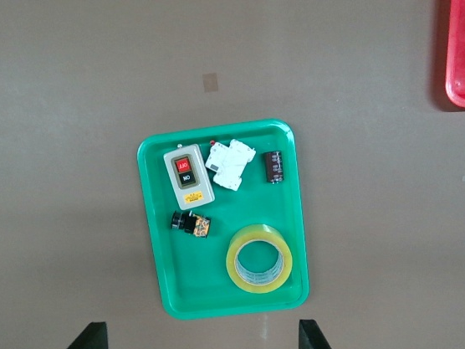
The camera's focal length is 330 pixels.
**Looking at the green tray, how wide is it (inches)? Reply in plain English.**
Around 10.3 in, I'd say.

**Give me the range from the camera to the tape. (in inches) Reply in plain English.**
Roughly 21.3 in from the viewpoint.

**I'd like the distance from the camera to the green tray. (in inches) Reply in plain English.**
Its depth is about 23.7 in.

**How far is the tape located at (234, 266) located from the green tray located at (206, 285) (inches)? Reply in plain English.**
My estimate is 3.7 in.

